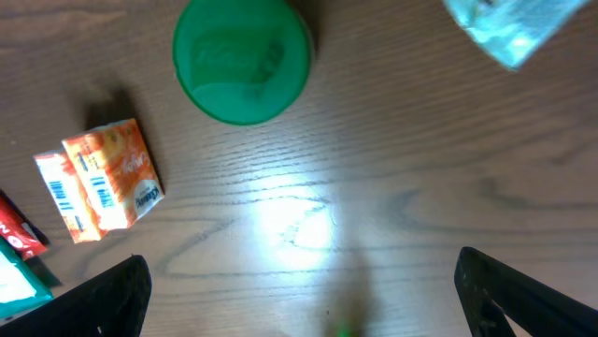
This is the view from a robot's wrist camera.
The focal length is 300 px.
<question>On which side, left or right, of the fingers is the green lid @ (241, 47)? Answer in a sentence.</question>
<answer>To grasp the green lid @ (241, 47), the jaws have to slide left.</answer>
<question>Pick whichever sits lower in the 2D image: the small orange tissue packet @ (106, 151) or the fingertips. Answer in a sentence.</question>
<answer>The fingertips are lower in the 2D image.</answer>
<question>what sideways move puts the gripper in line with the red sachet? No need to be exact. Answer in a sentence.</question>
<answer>I need to move sideways to line up with the red sachet, and the move is 11 in to the left.</answer>
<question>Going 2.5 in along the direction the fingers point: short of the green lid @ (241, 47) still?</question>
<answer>yes</answer>
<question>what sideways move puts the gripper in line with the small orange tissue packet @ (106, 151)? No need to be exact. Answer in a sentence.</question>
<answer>The left/right gap between the gripper fingers and the small orange tissue packet @ (106, 151) measures 5 in to the left.</answer>
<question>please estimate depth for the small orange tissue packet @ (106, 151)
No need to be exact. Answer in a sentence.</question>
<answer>Seen from the camera, the small orange tissue packet @ (106, 151) lies at a depth of 8 in.</answer>
